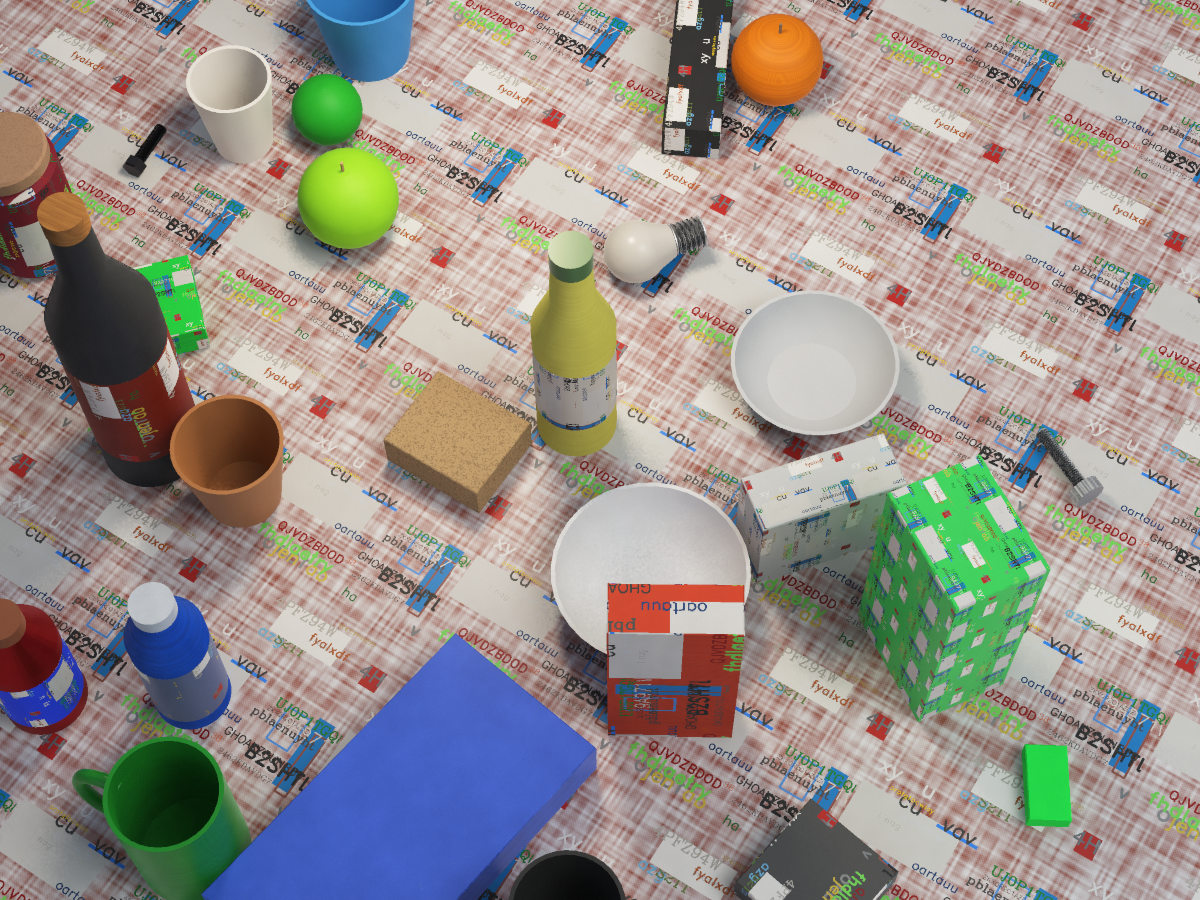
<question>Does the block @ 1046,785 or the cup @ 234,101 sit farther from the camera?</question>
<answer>cup</answer>
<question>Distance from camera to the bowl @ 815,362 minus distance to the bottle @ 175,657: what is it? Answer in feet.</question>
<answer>0.8</answer>
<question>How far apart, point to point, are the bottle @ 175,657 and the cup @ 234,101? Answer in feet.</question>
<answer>1.7</answer>
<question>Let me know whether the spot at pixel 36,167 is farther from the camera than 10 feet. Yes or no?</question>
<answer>No.</answer>
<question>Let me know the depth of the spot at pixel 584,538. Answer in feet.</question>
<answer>5.0</answer>
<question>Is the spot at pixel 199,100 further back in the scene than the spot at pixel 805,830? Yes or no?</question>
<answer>Yes.</answer>
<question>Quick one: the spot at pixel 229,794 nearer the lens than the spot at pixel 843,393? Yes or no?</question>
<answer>Yes.</answer>
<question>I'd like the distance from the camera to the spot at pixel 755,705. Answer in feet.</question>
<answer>4.9</answer>
